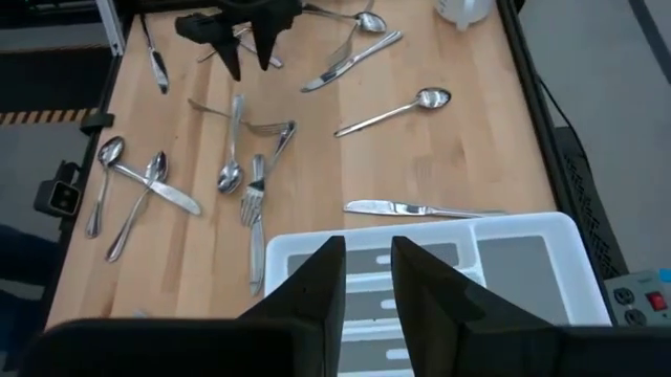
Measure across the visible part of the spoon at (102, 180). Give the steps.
True span ≈ 17.0 cm
Edges: (87, 236), (114, 137)
Span in the image = √((114 - 87)² + (236 - 137)²) = 103 px
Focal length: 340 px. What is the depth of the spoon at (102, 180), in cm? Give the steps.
Depth = focal length × true span / span in the image = 340 × 17.0 / 103 = 56.1 cm
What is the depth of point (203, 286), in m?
0.470
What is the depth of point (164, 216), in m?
0.515
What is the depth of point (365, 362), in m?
0.413
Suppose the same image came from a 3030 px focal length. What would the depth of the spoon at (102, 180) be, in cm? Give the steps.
Depth = focal length × true span / span in the image = 3030 × 17.0 / 103 = 500.1 cm
